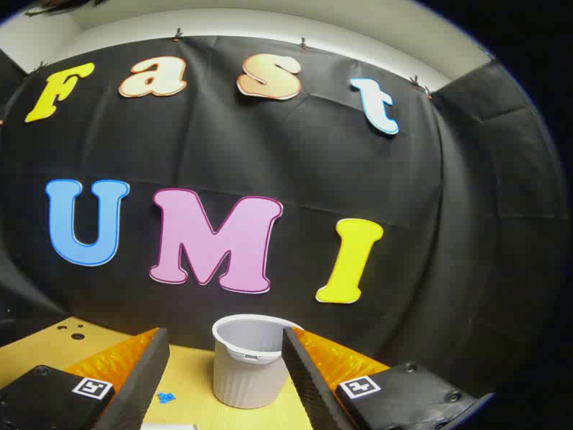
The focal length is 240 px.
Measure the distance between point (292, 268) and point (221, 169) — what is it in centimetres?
38.7

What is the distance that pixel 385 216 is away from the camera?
73.1 cm

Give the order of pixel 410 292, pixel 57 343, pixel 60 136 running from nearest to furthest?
pixel 57 343
pixel 60 136
pixel 410 292

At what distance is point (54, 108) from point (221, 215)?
84.8cm

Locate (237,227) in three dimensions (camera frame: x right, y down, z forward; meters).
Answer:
(-0.135, 0.040, 0.633)

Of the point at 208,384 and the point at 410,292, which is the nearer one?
the point at 208,384

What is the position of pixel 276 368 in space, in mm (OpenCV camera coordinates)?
(2, 336, 363)

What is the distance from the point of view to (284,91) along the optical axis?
26.52 inches

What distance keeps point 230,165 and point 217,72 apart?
39.1cm

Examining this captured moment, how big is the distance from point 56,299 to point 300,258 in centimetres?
95.0

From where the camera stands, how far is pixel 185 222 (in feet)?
1.977

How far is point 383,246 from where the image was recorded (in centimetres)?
73.3

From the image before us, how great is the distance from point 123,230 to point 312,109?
2.403 ft

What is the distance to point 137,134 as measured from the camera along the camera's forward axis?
563 millimetres

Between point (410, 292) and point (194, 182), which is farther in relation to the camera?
point (410, 292)

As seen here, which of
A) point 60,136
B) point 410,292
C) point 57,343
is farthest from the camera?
point 410,292

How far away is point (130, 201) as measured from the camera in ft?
1.858

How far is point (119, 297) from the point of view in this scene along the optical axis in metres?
0.566

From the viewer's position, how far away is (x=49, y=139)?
0.462 m

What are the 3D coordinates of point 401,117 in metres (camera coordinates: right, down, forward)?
(0.478, -0.424, 0.752)

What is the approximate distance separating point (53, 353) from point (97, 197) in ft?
1.981

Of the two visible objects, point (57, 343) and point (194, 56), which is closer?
point (57, 343)

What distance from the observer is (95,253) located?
524 mm
